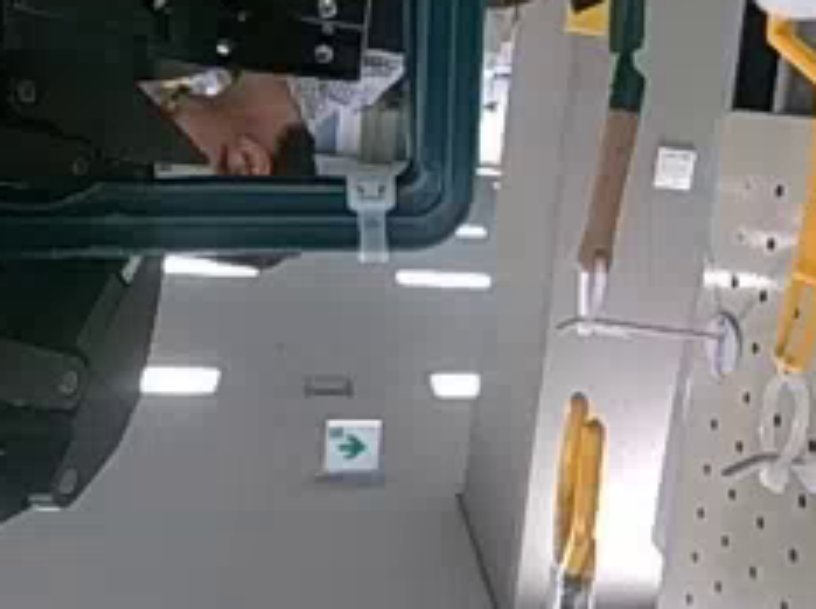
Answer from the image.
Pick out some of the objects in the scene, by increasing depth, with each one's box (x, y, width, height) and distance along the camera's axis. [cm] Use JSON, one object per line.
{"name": "metal pegboard hook", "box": [557, 312, 185, 70], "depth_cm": 44.3}
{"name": "green exit sign", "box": [322, 420, 60, 63], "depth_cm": 378.4}
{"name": "ceiling light", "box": [140, 368, 81, 28], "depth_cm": 380.9}
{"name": "ceiling light", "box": [431, 371, 49, 28], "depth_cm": 403.2}
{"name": "ceiling light", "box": [396, 270, 98, 20], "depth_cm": 427.1}

